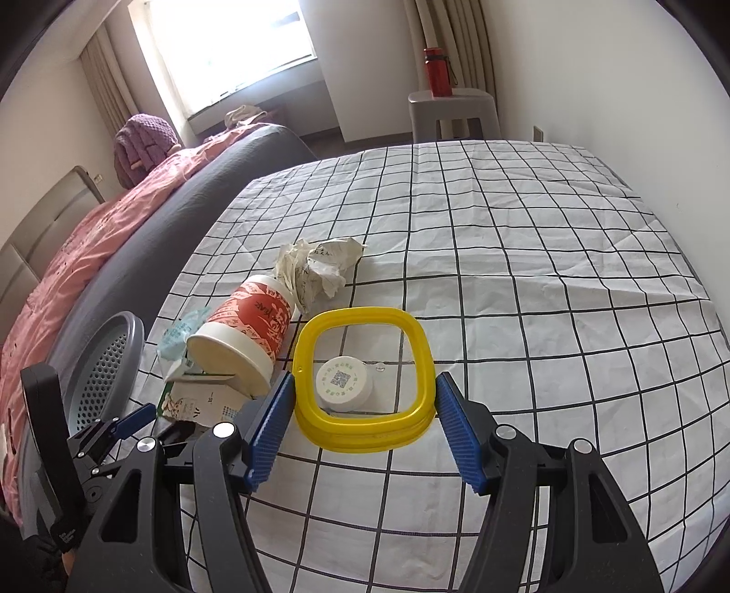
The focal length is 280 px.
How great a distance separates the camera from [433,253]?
9.81 inches

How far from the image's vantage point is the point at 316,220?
354mm

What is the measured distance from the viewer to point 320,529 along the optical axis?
131mm

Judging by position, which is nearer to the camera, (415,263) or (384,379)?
(384,379)

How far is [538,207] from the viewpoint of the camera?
270 millimetres

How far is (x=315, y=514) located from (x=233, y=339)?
0.411ft

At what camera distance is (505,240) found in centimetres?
24.5

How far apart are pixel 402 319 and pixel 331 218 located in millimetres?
250

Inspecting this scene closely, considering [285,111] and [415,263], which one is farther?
[285,111]

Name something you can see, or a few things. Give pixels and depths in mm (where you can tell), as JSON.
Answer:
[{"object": "yellow square ring", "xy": [365, 438]}, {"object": "white round cap", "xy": [345, 383], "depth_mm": 184}, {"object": "cup", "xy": [247, 329], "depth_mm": 179}, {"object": "pink blanket", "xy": [91, 237]}, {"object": "stool", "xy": [450, 112], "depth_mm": 691}, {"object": "red bottle", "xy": [438, 73], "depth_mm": 653}]

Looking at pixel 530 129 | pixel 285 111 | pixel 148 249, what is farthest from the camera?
pixel 285 111

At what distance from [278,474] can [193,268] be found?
12.38 inches

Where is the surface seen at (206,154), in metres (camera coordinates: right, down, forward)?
(-0.555, -0.529, 0.760)

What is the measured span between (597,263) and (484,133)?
2.428ft

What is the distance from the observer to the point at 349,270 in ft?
0.869

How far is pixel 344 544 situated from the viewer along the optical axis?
12.2 cm

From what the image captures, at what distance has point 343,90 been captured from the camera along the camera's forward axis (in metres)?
1.449

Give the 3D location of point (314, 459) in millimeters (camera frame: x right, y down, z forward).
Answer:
(-34, 102, 165)
